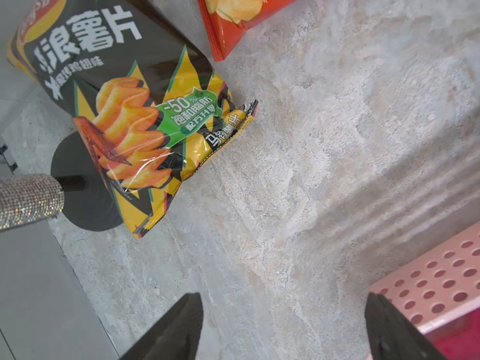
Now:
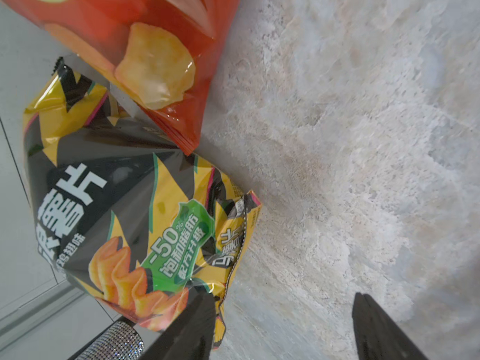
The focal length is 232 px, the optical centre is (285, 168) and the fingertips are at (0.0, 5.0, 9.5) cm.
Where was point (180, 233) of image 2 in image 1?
[193, 104]
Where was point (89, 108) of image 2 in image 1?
out of view
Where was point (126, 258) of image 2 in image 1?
[144, 95]
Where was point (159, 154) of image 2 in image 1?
[188, 49]
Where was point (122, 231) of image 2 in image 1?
[143, 78]
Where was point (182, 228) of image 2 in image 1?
[195, 101]
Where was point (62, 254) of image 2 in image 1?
[76, 62]
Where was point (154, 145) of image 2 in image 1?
[185, 41]
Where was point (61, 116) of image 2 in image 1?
out of view
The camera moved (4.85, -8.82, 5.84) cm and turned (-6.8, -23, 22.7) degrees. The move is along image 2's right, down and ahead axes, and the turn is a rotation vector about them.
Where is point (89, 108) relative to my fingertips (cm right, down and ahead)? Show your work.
Match in image 1: out of view, so can't triangulate
Estimated depth ≈ 15.9 cm
Right of the camera ≈ -13.4 cm
Down from the camera ≈ -3.9 cm
From the fingertips = (right, down, depth) − fingertips = (-13.4, -3.9, 15.9) − (0.0, 5.0, 9.5) = (-13.4, -8.9, 6.4) cm
Between the fingers? no
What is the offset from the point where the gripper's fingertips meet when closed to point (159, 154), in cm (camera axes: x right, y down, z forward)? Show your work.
Match in image 1: (188, 49)
Lens distortion: small, but non-square pixels can throw off triangulation
Estimated depth ≈ 14.6 cm
Right of the camera = (x − centre x) × depth ÷ focal length = (159 − 285) × 14.6 ÷ 232 = -7.9 cm
Down from the camera = (y − centre y) × depth ÷ focal length = (154 − 168) × 14.6 ÷ 232 = -0.9 cm
From the fingertips = (right, down, depth) − fingertips = (-7.9, -0.9, 14.6) − (0.0, 5.0, 9.5) = (-7.9, -5.9, 5.1) cm
Between the fingers? no
